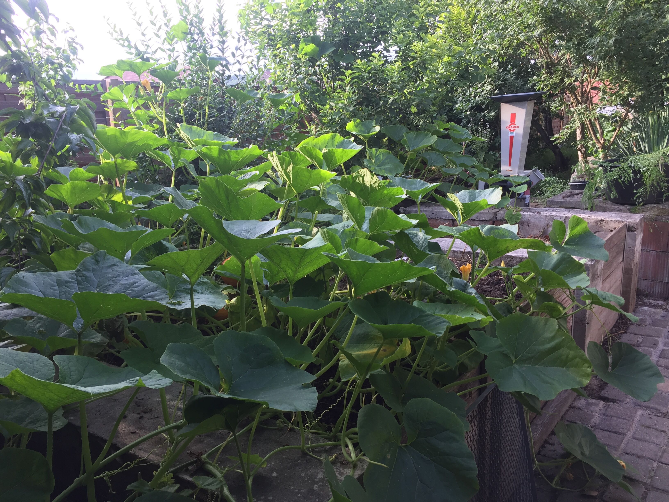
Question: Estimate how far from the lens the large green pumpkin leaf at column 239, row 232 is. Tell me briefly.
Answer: The camera is 4.8 ft from the large green pumpkin leaf at column 239, row 232.

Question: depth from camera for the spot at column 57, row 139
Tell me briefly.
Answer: The spot at column 57, row 139 sits about 7.2 ft away.

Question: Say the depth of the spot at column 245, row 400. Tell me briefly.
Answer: That's 4.3 ft.

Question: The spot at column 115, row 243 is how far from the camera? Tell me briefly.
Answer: I'd say 5.3 ft.

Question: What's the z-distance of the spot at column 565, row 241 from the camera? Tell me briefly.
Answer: Close to 7.1 ft.

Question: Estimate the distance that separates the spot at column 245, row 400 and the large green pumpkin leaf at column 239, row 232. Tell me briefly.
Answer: 1.4 ft

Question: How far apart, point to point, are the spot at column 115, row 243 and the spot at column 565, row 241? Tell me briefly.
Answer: Looks like 5.3 ft.

